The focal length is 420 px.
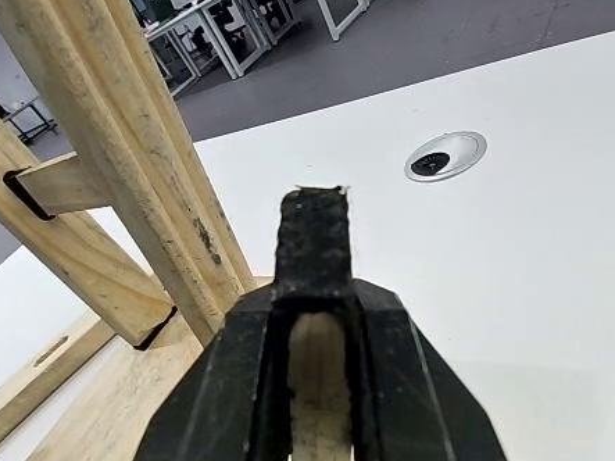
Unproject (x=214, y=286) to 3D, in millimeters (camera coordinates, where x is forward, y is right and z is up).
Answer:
(179, -39, -24)

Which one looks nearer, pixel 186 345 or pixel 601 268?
pixel 601 268

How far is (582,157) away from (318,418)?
0.244 metres

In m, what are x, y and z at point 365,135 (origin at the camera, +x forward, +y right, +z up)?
(0.398, 0.054, 0.087)

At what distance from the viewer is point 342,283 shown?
7.0cm

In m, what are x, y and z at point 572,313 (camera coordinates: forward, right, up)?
(0.178, 0.115, -0.036)

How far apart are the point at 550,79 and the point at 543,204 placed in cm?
13.9

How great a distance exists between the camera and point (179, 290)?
176mm

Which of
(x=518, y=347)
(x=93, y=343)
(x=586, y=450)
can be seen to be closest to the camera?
(x=586, y=450)

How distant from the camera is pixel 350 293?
69 millimetres

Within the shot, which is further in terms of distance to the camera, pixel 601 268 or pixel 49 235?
pixel 49 235

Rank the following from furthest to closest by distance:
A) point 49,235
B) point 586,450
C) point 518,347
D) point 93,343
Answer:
point 93,343, point 49,235, point 518,347, point 586,450

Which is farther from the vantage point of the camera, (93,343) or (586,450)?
(93,343)

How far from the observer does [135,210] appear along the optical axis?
0.502ft

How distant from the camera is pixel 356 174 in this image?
35.6 cm

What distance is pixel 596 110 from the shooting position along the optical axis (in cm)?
26.9

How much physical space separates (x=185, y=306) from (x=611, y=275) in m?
0.189

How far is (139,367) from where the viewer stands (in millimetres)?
255

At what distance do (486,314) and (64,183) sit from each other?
20.7cm

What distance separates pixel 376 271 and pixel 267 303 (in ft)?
0.599

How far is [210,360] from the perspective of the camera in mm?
71

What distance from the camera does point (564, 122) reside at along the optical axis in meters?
0.275
